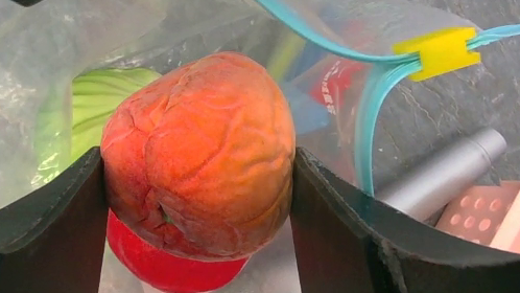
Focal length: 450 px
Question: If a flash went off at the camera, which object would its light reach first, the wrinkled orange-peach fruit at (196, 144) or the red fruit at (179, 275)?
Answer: The wrinkled orange-peach fruit.

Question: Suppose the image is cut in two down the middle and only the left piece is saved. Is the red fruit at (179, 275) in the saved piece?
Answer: Yes.

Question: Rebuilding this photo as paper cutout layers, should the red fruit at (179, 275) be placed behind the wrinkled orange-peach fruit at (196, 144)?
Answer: Yes.

